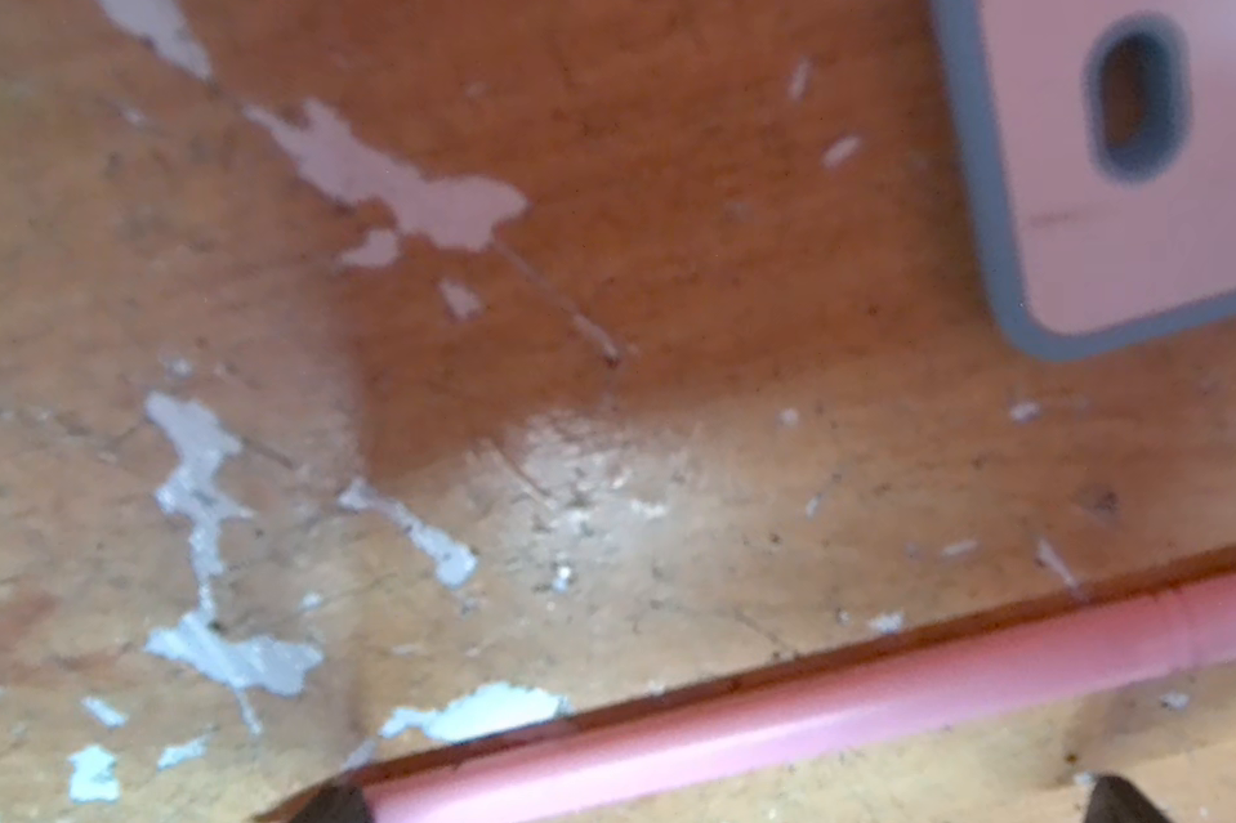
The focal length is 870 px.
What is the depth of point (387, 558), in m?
0.085
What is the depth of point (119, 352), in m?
0.074
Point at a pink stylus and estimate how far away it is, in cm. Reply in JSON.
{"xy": [973, 667], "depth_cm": 9.0}
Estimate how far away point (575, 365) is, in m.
0.075
